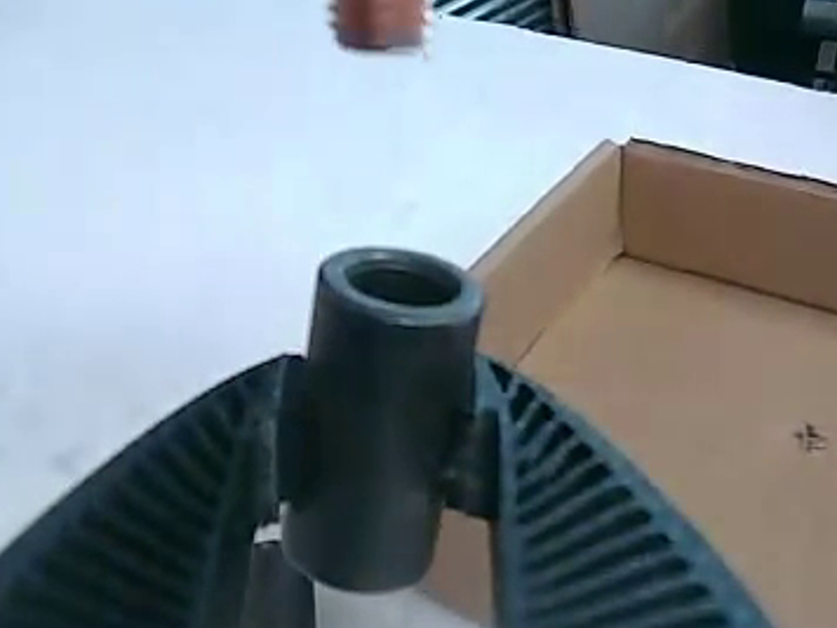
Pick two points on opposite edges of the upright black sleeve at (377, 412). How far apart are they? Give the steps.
Physical size ≈ 4.1 cm
Edge pixels: (340, 590), (411, 251)
Size in the image = √((411 - 340)² + (590 - 251)²) = 346 px
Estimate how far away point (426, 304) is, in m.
0.122
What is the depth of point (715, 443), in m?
0.265
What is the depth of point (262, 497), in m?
0.112
